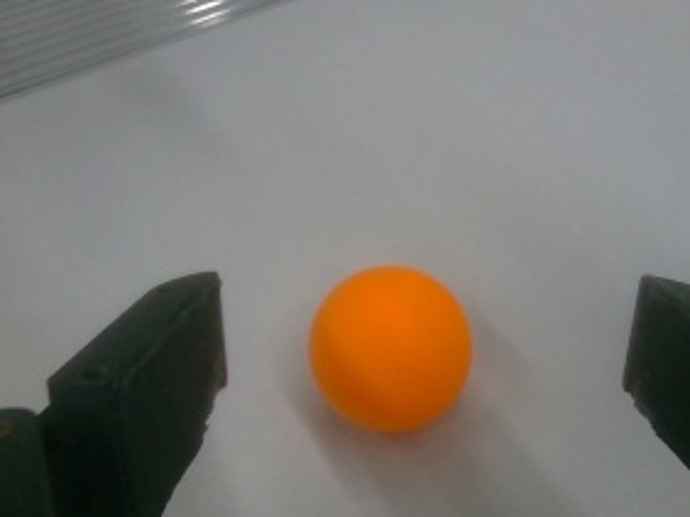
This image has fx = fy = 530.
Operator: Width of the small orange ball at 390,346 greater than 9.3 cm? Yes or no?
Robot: no
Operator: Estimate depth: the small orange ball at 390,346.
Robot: approximately 11.8 cm
